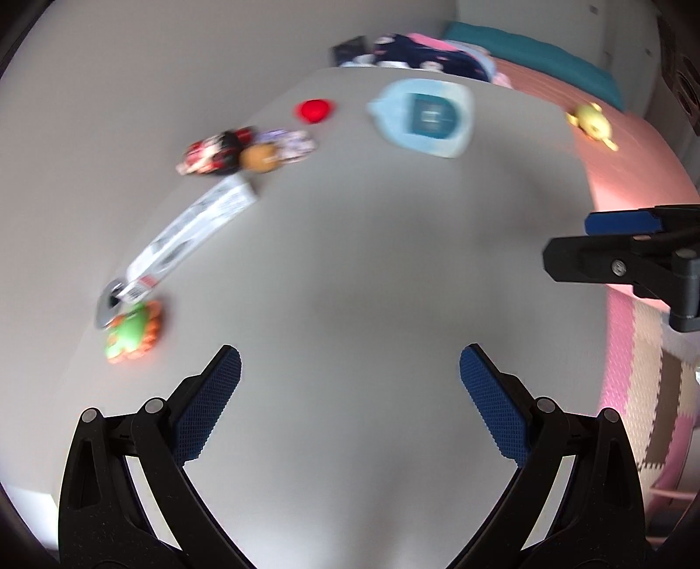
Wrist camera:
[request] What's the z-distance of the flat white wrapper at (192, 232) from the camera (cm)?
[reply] 21.7 centimeters
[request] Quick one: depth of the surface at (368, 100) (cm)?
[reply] 32.8 centimeters
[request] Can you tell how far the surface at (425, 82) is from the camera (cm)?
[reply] 20.5 centimeters
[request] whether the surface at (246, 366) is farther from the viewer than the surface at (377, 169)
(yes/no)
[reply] no
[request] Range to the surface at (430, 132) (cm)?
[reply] 23.3 centimeters
